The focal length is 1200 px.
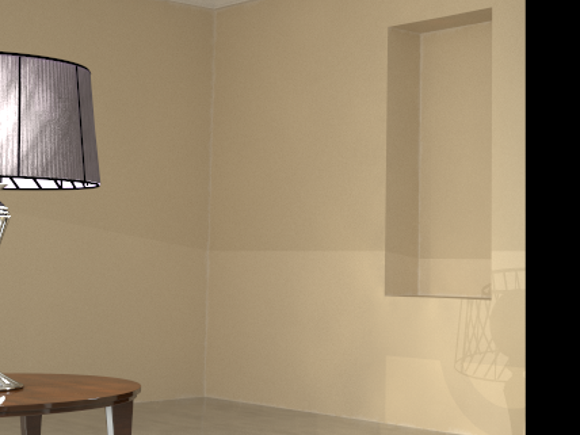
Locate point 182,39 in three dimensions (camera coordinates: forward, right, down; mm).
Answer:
(6968, -616, -1024)

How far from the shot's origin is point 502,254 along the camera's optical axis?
17.4 ft

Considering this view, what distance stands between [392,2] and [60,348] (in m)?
2.49

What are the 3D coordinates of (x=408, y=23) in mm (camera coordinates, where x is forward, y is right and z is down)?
(5835, 580, -953)

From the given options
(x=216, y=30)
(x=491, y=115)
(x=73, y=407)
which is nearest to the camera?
(x=73, y=407)

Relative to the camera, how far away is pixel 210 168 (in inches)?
279

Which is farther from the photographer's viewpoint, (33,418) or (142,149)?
(142,149)

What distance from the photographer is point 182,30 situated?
6968 mm

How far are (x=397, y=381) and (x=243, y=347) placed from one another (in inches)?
48.7

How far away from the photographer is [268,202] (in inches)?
261

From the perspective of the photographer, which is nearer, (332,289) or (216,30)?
(332,289)

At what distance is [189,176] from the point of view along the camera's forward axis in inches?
275

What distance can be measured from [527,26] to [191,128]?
2.64 metres

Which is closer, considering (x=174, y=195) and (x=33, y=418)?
(x=33, y=418)

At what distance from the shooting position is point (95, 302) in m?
6.61

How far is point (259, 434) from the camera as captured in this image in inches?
217

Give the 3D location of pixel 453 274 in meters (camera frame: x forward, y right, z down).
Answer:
(5.85, 0.80, 0.28)

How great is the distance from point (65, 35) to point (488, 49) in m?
2.29

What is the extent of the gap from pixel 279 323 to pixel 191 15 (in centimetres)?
188

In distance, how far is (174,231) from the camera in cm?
692

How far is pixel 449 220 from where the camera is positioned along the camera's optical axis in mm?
5886

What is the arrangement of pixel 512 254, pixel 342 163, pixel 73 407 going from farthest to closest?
pixel 342 163 → pixel 512 254 → pixel 73 407

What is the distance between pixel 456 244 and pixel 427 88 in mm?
817
